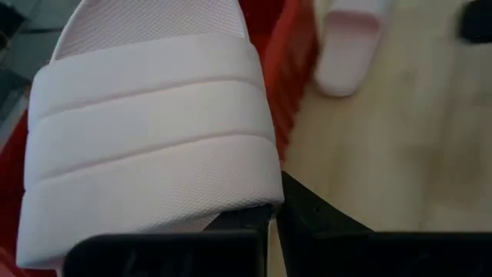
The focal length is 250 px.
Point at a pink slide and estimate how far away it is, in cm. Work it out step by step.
Location: (356, 18)
Opposite edges: (325, 36), (374, 52)
Size in pixels = √((374 − 325)² + (52 − 36)²) = 52 px
True size ≈ 9.5 cm
Distance from the camera = focal length × true size ÷ size in pixels = 250 × 9.5 ÷ 52 = 45.7 cm
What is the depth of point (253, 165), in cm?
8.3
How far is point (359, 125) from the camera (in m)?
0.414
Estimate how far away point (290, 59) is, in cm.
34.3
